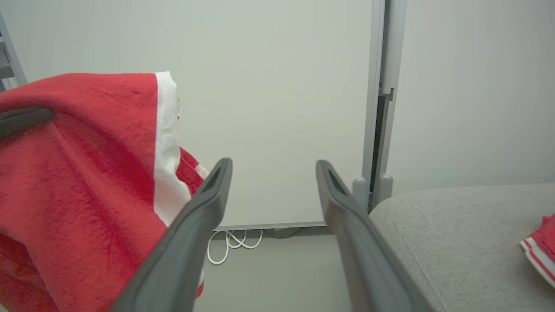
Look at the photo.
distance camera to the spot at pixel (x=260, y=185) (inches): 26.5
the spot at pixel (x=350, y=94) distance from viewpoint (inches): 22.0
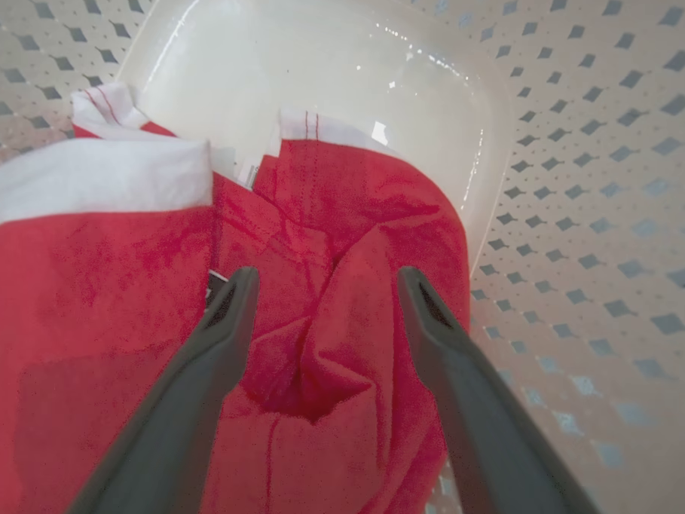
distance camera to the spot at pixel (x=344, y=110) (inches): 7.1
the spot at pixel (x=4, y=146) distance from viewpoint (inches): 5.1
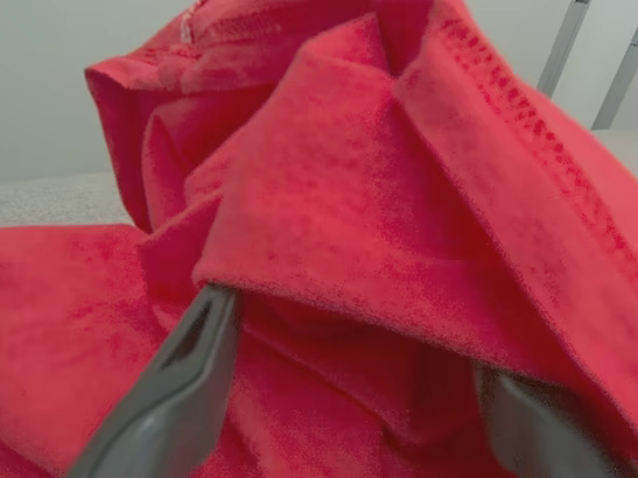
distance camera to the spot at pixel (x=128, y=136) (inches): 7.2
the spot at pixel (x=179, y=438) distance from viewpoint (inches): 3.0
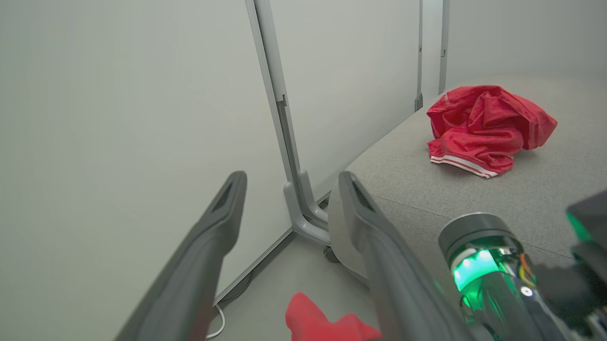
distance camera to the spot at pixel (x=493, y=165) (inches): 16.4
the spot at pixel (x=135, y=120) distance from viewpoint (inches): 17.1
